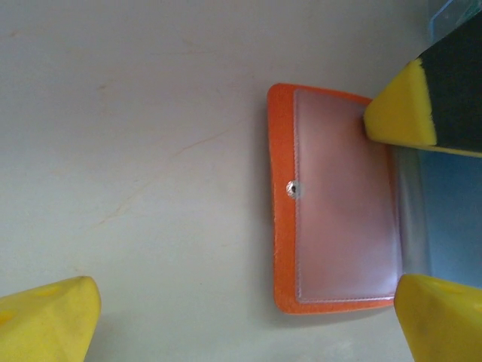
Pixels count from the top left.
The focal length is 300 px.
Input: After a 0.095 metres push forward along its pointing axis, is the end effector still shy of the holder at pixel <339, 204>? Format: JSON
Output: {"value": false}
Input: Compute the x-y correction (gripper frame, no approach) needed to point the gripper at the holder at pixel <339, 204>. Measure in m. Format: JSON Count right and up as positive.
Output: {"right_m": 0.043, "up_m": 0.004}
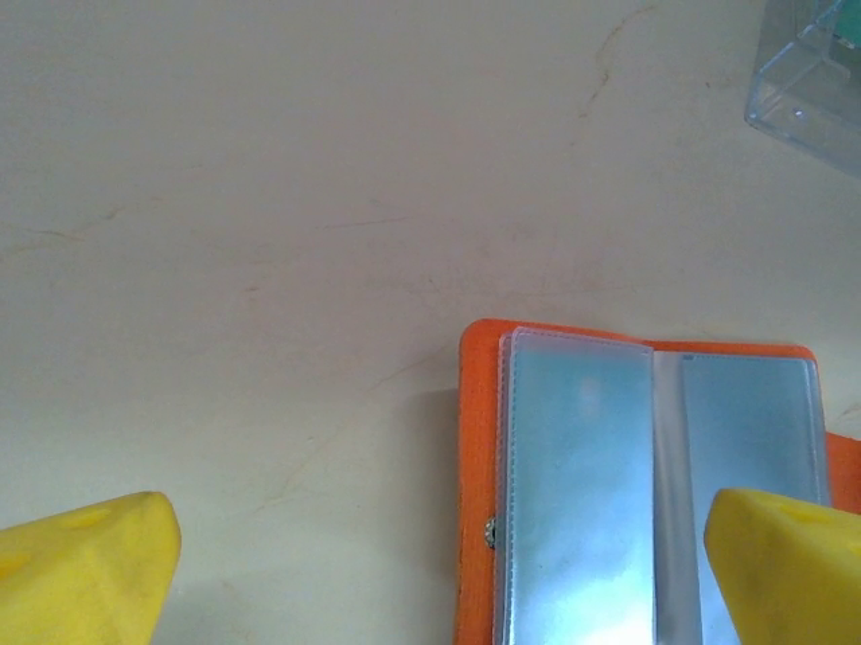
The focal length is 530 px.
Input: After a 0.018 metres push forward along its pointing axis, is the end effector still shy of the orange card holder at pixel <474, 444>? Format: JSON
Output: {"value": true}
